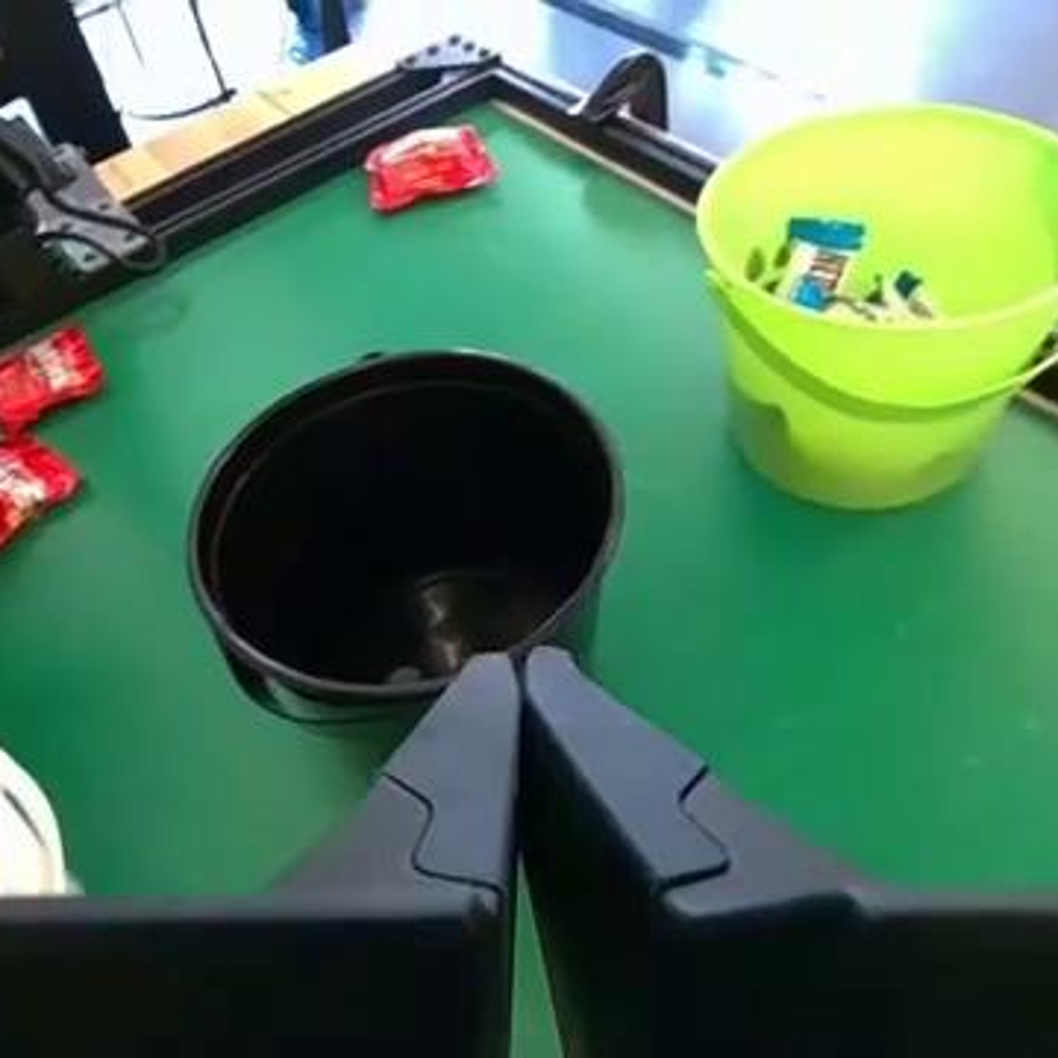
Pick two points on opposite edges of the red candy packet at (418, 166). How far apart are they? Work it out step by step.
True size ≈ 8.0 cm
Edges: (371, 179), (484, 149)
Size in the image = √((484 − 371)² + (179 − 149)²) = 117 px
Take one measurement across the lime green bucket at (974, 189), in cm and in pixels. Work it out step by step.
True size ≈ 16.3 cm
Edges: (889, 108), (954, 481)
Size in the image = √((954 − 889)² + (481 − 108)²) = 379 px
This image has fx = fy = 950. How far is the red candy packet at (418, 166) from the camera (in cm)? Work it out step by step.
Distance = focal length × true size / size in the image = 950 × 8.0 / 117 = 65.0 cm
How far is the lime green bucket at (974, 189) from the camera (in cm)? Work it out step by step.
Distance = focal length × true size / size in the image = 950 × 16.3 / 379 = 40.9 cm
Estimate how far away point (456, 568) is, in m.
0.424
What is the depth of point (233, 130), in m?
0.743
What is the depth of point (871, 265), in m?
0.437
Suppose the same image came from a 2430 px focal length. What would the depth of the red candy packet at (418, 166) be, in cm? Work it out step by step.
Distance = focal length × true size / size in the image = 2430 × 8.0 / 117 = 166.2 cm
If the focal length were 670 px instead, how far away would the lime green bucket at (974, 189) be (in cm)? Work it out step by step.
Distance = focal length × true size / size in the image = 670 × 16.3 / 379 = 28.8 cm
